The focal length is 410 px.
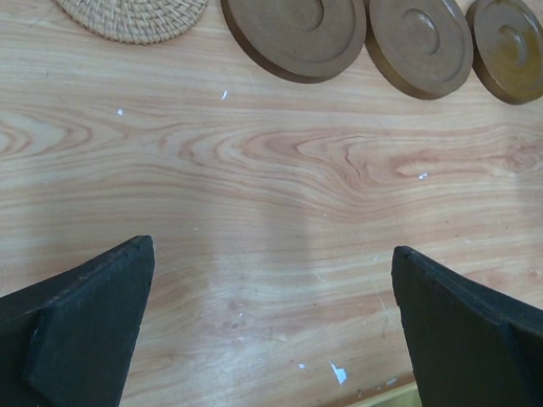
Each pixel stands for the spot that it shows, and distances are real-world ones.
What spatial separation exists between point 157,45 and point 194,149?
0.066 m

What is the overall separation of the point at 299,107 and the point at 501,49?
0.225m

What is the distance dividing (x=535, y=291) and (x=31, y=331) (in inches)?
15.37

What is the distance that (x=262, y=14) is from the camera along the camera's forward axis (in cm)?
26.7

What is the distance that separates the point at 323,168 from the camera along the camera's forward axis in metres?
0.279

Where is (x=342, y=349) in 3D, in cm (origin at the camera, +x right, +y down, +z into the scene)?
(4.6, 9.4, 26.3)

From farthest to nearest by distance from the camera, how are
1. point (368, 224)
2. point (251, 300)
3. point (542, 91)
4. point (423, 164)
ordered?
point (542, 91), point (423, 164), point (368, 224), point (251, 300)

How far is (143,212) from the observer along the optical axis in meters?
0.225

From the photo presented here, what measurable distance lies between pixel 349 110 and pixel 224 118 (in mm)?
97

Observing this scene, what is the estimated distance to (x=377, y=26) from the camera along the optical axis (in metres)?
0.306

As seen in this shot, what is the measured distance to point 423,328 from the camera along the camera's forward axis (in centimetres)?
11.7

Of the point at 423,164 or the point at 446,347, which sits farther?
the point at 423,164

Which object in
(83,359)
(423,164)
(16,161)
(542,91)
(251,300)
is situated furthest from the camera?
(542,91)

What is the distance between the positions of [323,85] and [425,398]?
0.731ft

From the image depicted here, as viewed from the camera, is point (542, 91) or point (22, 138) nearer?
point (22, 138)

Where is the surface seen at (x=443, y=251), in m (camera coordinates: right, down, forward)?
(0.132, 0.037, 0.313)

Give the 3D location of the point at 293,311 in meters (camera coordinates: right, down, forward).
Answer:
(0.014, 0.067, 0.253)

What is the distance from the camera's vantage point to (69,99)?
218mm

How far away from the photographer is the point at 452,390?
9.8cm

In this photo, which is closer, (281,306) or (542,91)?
(281,306)

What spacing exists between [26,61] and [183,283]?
0.144m

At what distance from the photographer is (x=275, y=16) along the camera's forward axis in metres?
0.272

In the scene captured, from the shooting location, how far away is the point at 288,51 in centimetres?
27.0
